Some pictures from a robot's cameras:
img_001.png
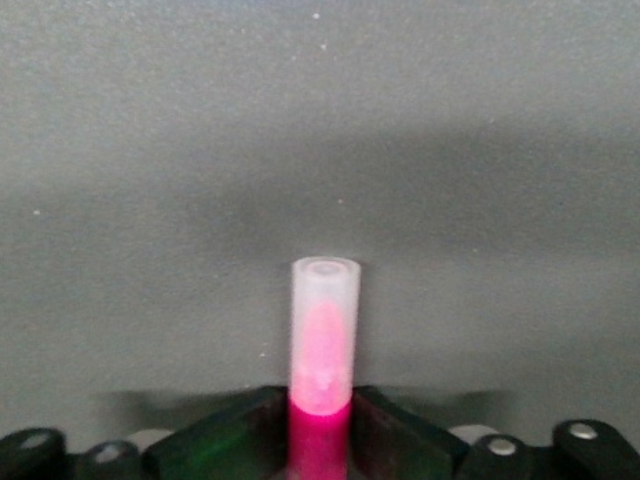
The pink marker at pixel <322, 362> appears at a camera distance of 12.6 centimeters.
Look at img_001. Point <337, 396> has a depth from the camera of 12.9 centimeters.
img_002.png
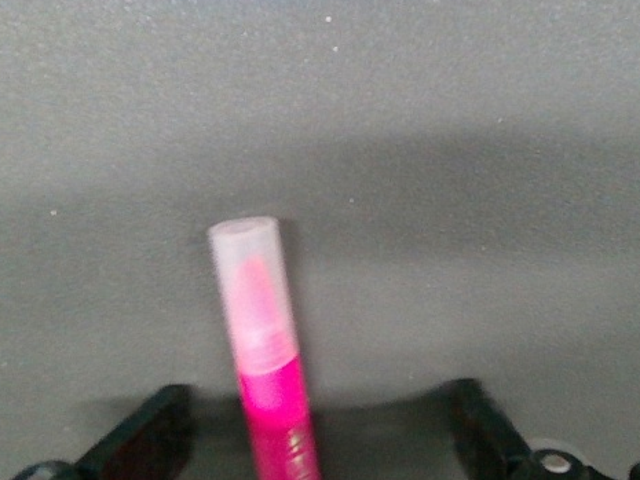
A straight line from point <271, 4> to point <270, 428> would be 10.1 centimeters long.
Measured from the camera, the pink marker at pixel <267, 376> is 13.2 centimeters away.
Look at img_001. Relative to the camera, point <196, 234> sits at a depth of 13.1 centimeters.
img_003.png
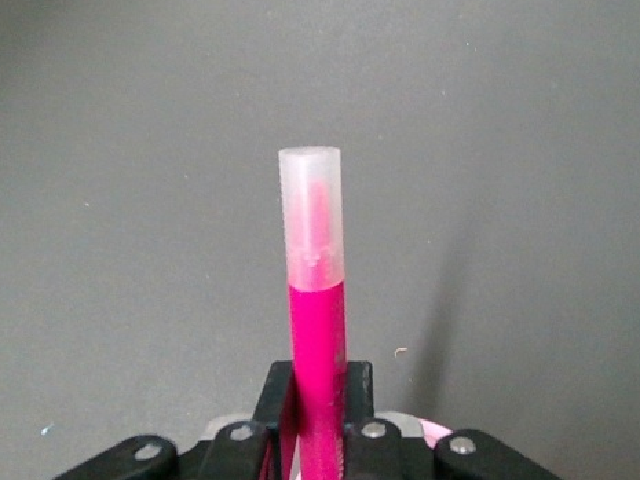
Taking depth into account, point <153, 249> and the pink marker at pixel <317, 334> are 23.1 centimeters apart.
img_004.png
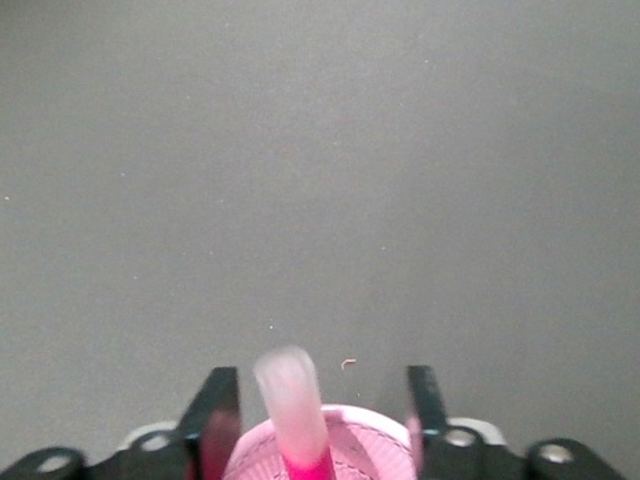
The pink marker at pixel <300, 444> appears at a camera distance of 15.1 centimeters.
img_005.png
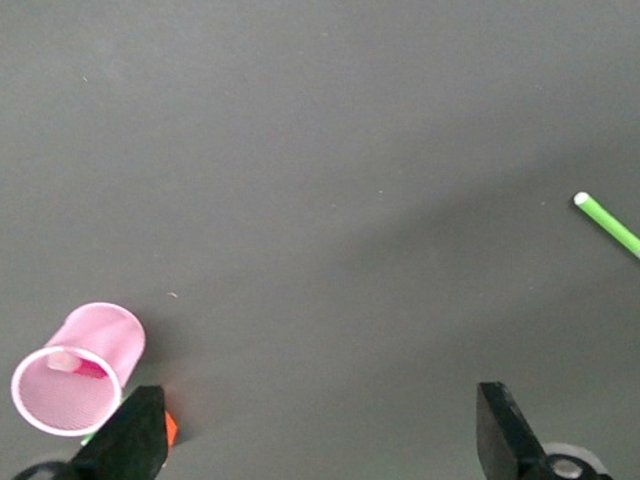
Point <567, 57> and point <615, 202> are 16.7 centimeters apart.
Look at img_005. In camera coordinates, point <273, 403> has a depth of 61.2 centimeters.
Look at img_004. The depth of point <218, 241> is 31.6 centimeters.
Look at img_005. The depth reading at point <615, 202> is 55.3 centimeters.
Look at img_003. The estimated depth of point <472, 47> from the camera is 39.4 centimeters.
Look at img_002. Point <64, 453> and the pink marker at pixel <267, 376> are 6.8 centimeters apart.
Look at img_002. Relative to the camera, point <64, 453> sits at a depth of 15.5 centimeters.
